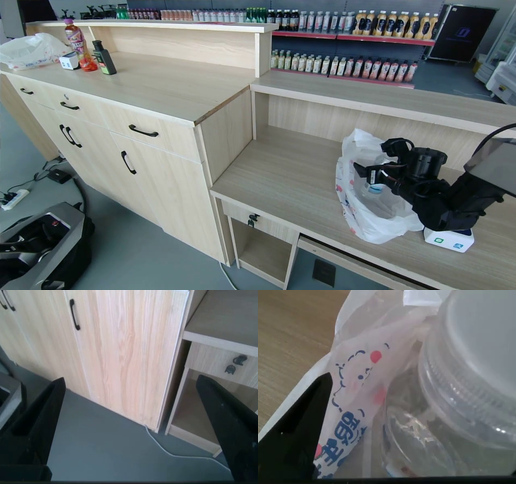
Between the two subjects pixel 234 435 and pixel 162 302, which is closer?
pixel 234 435

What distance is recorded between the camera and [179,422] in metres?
0.948

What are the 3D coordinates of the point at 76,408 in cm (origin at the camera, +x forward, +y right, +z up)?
(107.4, -32.1, -13.5)

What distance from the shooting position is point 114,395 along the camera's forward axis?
896 mm

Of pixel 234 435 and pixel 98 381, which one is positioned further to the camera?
pixel 98 381

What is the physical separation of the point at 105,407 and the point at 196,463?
22.43 inches

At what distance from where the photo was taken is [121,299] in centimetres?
53.6

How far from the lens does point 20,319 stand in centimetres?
81.9

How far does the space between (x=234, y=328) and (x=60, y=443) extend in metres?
0.917

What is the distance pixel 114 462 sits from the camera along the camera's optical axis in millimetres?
900

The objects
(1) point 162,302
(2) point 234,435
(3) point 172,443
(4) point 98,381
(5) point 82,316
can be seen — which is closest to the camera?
(2) point 234,435

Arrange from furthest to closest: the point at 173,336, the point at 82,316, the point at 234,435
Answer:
1. the point at 82,316
2. the point at 173,336
3. the point at 234,435

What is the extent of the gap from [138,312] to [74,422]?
73.0 cm

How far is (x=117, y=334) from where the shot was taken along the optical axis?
63.1cm

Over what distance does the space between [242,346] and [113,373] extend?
0.470 m

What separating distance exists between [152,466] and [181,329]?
0.670 metres

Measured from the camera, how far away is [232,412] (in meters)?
0.099

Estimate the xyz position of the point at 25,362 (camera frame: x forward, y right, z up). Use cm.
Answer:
(110.3, -66.8, 15.5)

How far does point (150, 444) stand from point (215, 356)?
58.9 cm

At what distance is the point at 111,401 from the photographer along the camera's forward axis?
37.46 inches

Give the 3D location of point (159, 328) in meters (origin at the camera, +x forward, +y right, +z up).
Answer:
(0.548, 0.090, 0.175)

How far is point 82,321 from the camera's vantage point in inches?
25.87

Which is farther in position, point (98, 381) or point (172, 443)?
point (172, 443)
